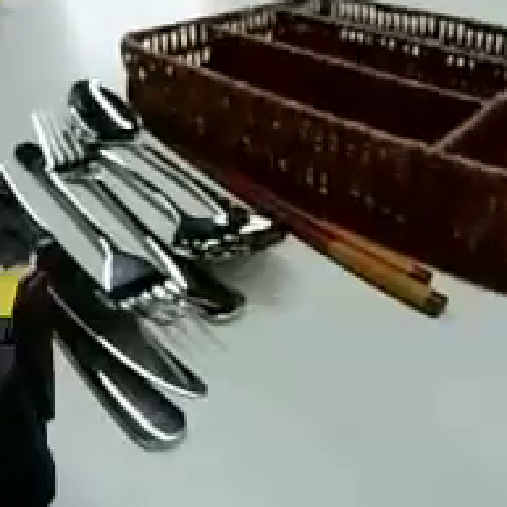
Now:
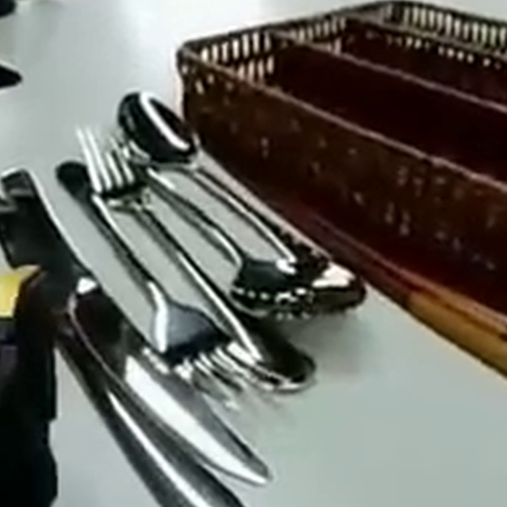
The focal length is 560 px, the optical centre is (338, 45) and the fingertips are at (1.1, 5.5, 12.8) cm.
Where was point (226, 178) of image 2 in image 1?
[167, 152]
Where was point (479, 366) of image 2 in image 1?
[389, 299]
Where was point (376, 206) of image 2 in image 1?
[298, 170]
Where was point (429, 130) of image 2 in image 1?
[350, 105]
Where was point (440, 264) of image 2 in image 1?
[353, 215]
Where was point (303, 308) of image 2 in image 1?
[228, 249]
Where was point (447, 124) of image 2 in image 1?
[367, 100]
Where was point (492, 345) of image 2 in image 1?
[401, 282]
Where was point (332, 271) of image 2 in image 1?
[257, 220]
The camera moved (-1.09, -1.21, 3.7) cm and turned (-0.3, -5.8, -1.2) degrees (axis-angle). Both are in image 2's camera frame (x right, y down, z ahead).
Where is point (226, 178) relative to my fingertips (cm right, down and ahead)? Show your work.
Same point in image 1: (167, 152)
Lens distortion: small
Corrected for the turn = (167, 152) rotated by (0.3, 5.8, 1.2) degrees = (225, 143)
Disparity in y = 143 − 178 = -35 px
Pixels from centre = 143 − 45 = 98 px
Depth = (focal length × move down − pixels from centre × move ahead) / disparity = (560 × (-1.21) − 98 × 3.7) / (-35) = (-677.6 − 362.6) / (-35) = -1040.2 / (-35) = 29.7 cm
Right of the camera ≈ -6.1 cm
Down from the camera ≈ 7.4 cm
Offset = (right, down, depth) − fingertips = (-6.1, 7.4, 29.7) − (1.1, 5.5, 12.8) = (-7.2, 1.9, 16.9) cm
Between the fingers? no
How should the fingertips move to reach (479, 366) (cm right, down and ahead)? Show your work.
Same point in image 1: (389, 299)
Lens distortion: too large to triangulate
Depth by eye ≈ 17.8 cm
Right of the camera ≈ 5.2 cm
Down from the camera ≈ 12.0 cm
Offset = (right, down, depth) − fingertips = (5.2, 12.0, 17.8) − (1.1, 5.5, 12.8) = (4.1, 6.5, 5.0) cm
Between the fingers? no
